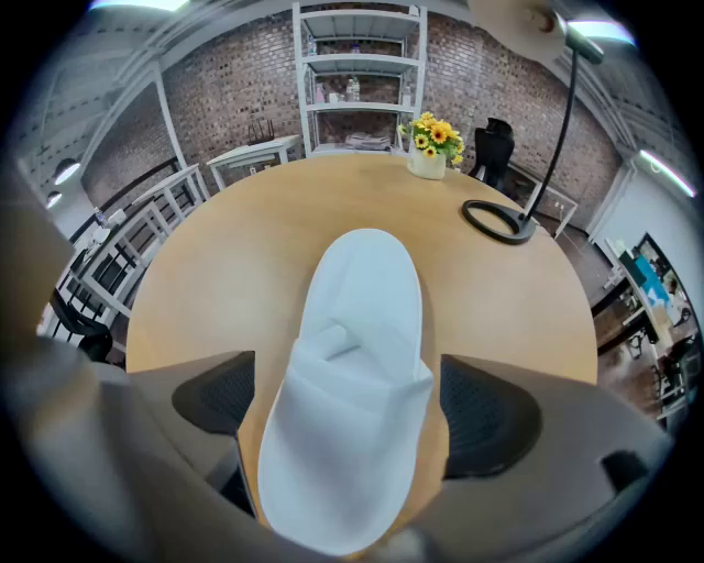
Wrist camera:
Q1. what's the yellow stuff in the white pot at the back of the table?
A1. yellow flowers

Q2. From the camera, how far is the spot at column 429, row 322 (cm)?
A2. approximately 16 cm

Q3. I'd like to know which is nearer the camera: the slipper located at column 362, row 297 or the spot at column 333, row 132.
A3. the slipper located at column 362, row 297

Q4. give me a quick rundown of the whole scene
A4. A white slipper lies on a round light wood table between the open gripper jaws, with a pot of flowers and a black-based lamp further back. Behind the table are a white metal shelf unit against a brick wall and some white-framed tables. Black chairs and a cluttered desk are off to the sides.

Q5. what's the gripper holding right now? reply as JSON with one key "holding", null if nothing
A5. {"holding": null}

